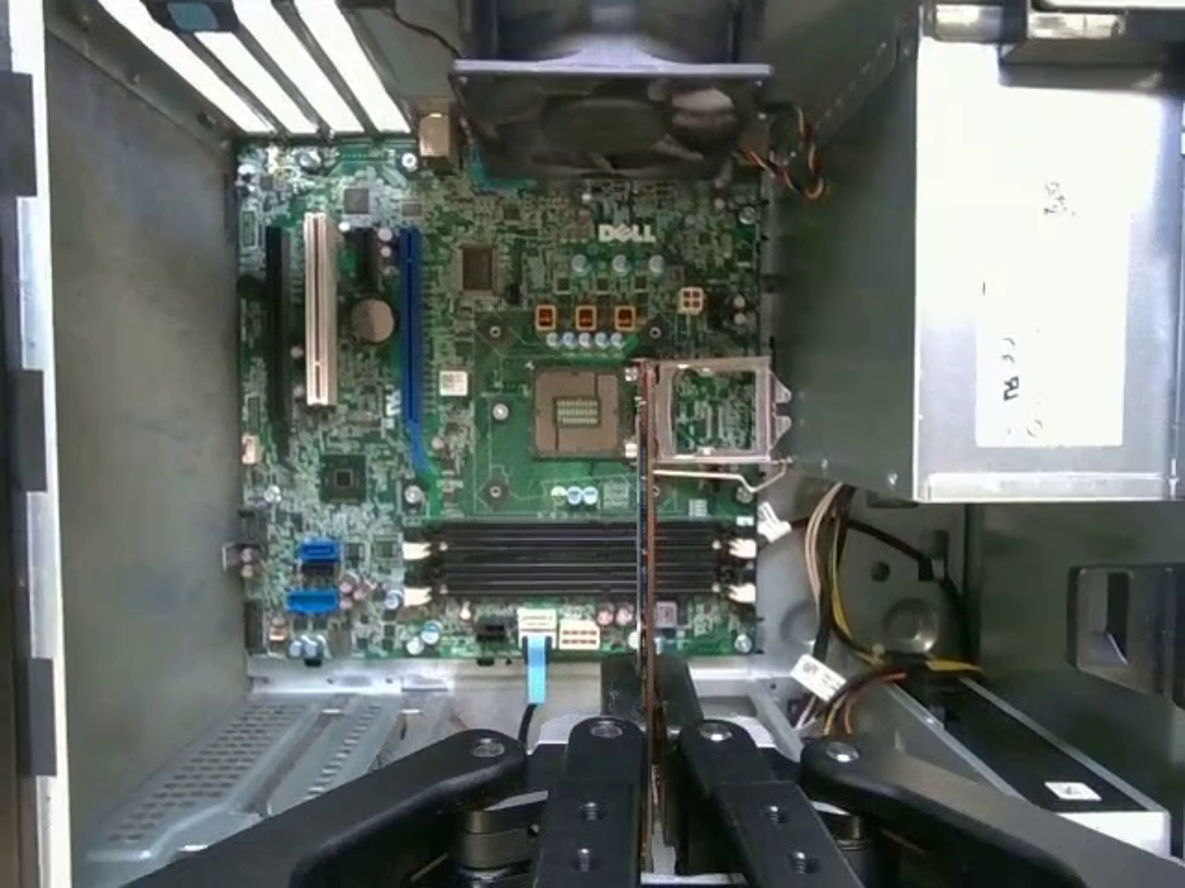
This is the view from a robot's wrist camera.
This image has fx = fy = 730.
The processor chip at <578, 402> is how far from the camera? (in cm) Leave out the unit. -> 35
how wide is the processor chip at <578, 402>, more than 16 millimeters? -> Yes.
